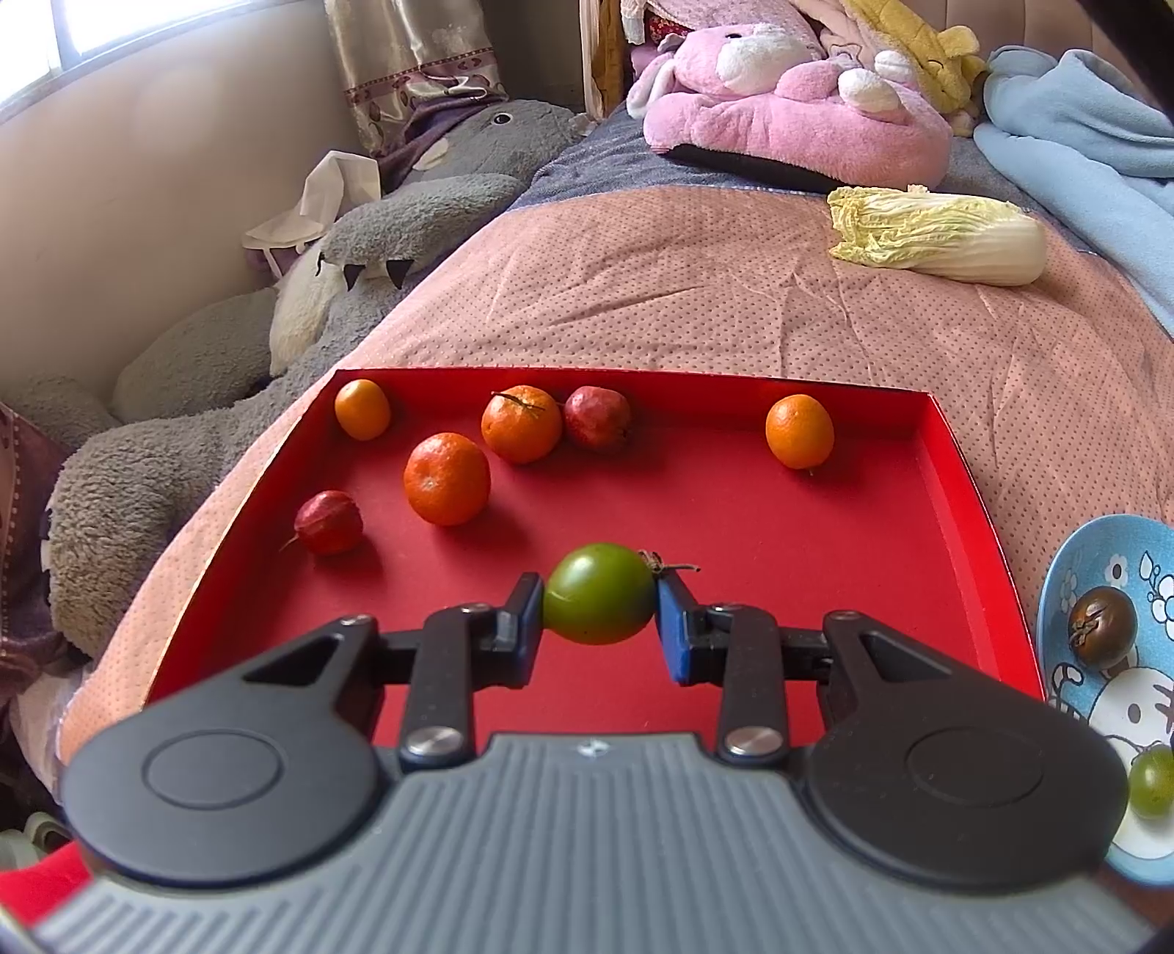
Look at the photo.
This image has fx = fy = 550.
Prompt: how far is the pink plush toy from the camera along each axis (x right, y down, z forward)? give three numbers in cm.
Response: 17.1, -40.8, 50.2

